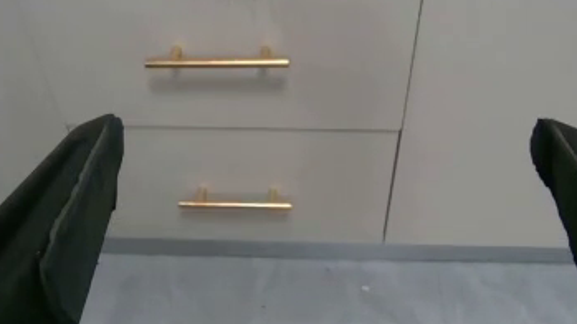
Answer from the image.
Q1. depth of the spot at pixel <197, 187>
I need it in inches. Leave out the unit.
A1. 28.9

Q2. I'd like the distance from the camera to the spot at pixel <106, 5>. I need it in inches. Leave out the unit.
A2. 21.5

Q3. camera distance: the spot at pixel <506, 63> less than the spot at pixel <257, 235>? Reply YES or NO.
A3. YES.

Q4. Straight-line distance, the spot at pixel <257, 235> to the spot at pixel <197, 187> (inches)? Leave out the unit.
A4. 5.1

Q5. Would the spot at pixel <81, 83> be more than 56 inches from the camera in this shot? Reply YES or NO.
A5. NO.

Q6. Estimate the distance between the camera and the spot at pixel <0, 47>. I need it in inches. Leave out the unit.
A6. 23.5

